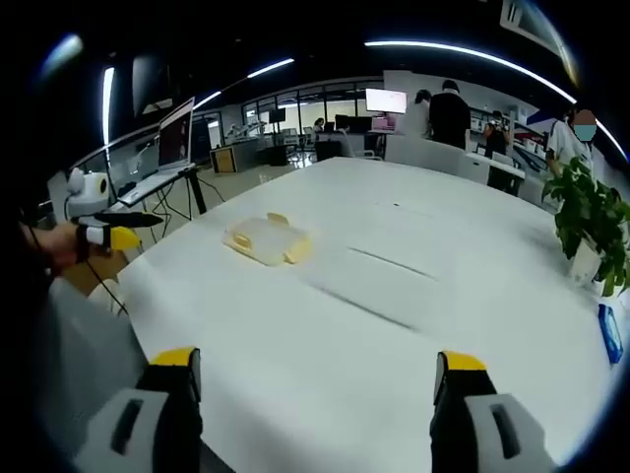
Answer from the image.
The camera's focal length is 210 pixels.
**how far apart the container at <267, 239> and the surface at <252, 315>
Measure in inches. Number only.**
6.7

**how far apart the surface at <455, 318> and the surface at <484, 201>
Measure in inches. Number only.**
24.2

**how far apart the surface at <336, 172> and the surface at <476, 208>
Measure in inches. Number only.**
22.3

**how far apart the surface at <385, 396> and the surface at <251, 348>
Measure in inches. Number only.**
6.1

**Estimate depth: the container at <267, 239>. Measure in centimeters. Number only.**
38.8

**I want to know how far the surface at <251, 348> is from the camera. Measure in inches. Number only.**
8.5

